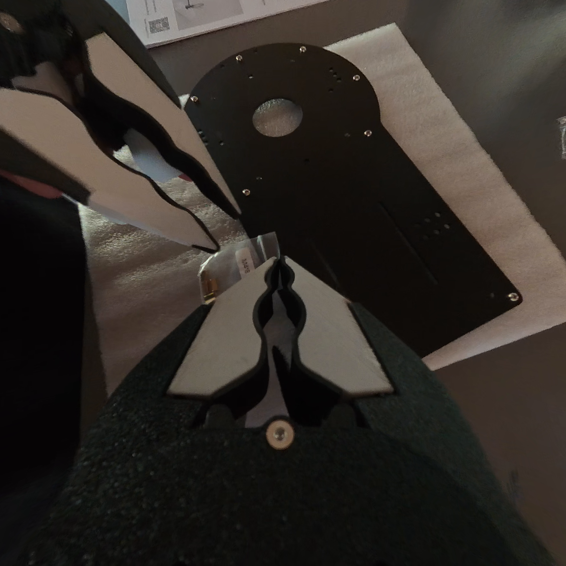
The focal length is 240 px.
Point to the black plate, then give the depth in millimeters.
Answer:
[337, 183], 173 millimeters

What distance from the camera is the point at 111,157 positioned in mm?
110

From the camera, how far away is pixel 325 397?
0.223 feet

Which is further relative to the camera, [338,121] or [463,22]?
[463,22]

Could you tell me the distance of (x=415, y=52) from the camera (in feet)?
0.701

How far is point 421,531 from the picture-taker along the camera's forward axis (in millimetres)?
39

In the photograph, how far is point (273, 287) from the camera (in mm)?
126

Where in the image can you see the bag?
[226,269]

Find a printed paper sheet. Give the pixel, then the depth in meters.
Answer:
(199,18), 0.244 meters

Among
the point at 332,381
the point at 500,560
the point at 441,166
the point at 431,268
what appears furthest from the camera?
the point at 441,166

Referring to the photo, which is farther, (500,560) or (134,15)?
(134,15)

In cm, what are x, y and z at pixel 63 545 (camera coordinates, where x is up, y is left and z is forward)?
(-4.2, 3.5, 3.8)

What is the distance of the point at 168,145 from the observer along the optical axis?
129 millimetres

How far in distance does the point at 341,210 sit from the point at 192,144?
10.2 cm

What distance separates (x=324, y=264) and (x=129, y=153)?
0.627ft

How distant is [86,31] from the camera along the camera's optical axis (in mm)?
107

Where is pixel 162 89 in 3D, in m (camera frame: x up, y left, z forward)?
(0.103, 0.064, 0.126)

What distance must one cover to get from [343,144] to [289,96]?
0.213ft

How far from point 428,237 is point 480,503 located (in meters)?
0.148

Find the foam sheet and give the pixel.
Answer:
(444, 153)

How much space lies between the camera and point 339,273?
15.7 cm
